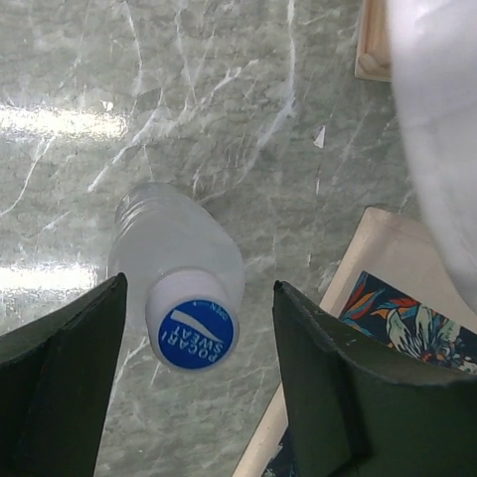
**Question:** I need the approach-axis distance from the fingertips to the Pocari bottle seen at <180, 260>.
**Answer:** 0.7 centimeters forward.

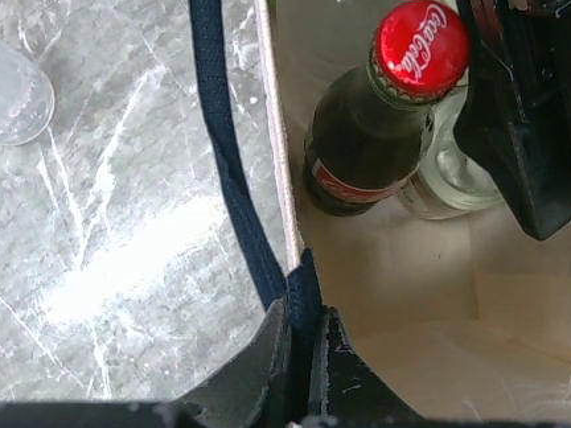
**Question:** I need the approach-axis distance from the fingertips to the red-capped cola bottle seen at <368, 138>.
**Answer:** 7.9 centimeters forward.

